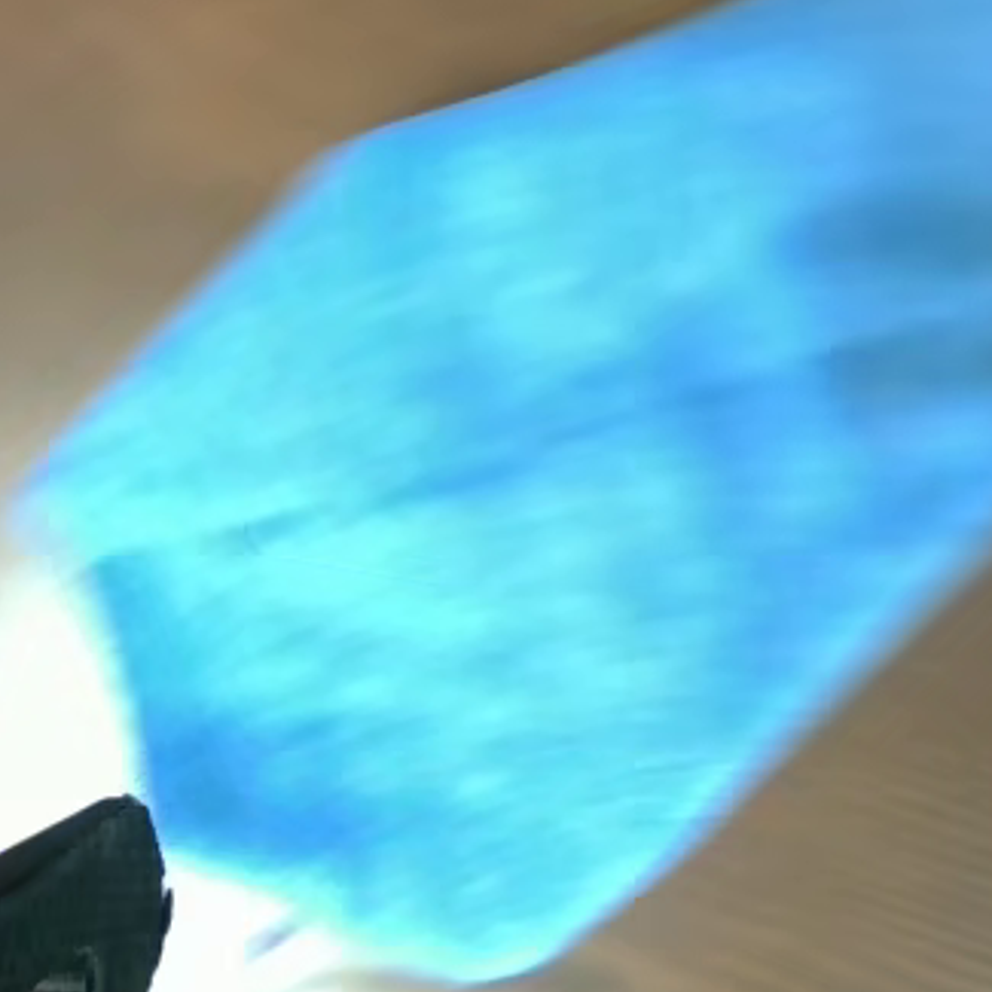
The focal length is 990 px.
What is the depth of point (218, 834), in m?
0.284
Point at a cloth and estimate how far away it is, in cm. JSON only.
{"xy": [679, 340], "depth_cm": 26.8}
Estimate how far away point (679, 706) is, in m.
0.281
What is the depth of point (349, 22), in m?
0.258
